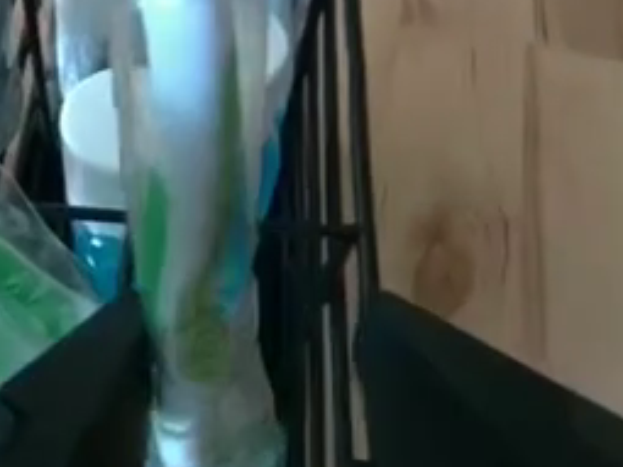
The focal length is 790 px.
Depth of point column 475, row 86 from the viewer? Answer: about 267 mm
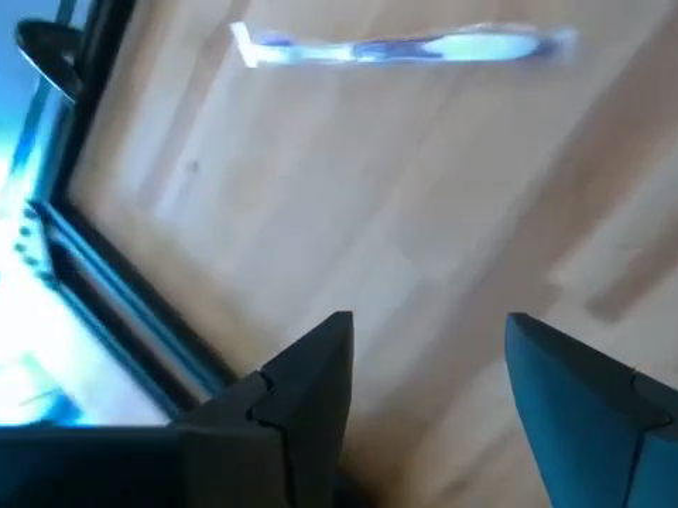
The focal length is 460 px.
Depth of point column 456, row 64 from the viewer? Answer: about 256 mm
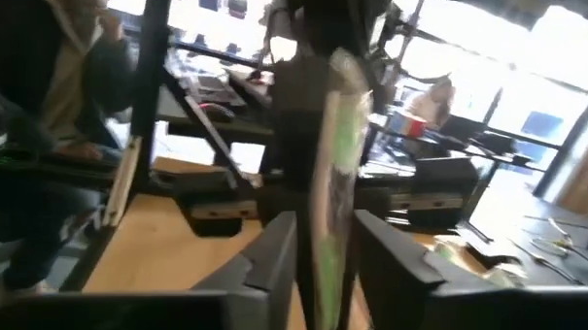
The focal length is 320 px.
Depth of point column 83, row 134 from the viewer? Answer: about 601 mm
